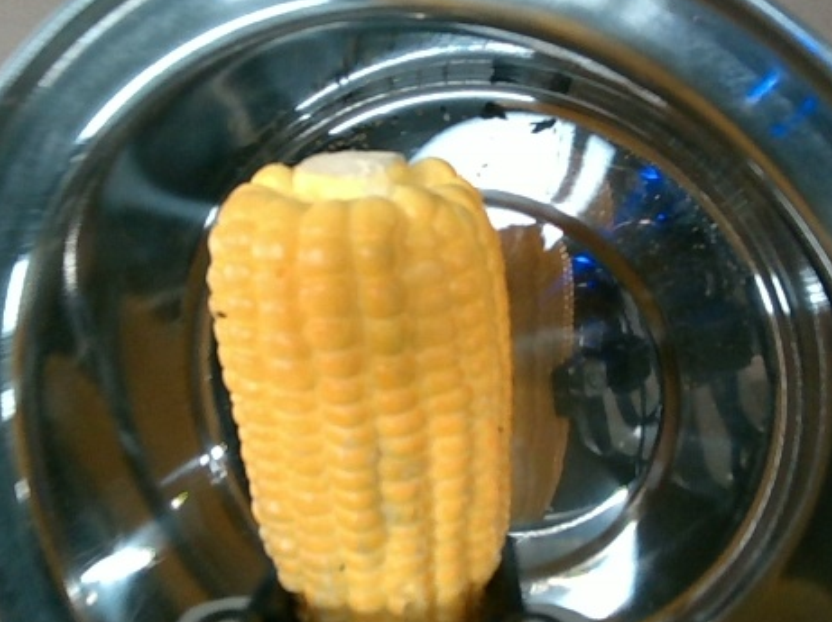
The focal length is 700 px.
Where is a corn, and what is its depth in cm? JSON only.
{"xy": [358, 300], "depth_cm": 10.4}
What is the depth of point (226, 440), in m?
0.23
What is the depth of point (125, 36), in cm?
15.7
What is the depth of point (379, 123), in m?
0.19
